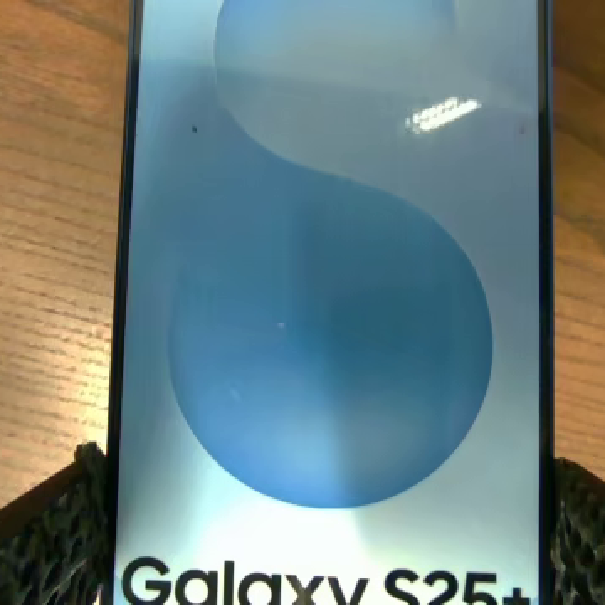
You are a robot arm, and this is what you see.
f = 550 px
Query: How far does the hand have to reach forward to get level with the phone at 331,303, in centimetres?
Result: about 0.8 centimeters
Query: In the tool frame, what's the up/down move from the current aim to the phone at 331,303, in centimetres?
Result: 3.3 centimeters up
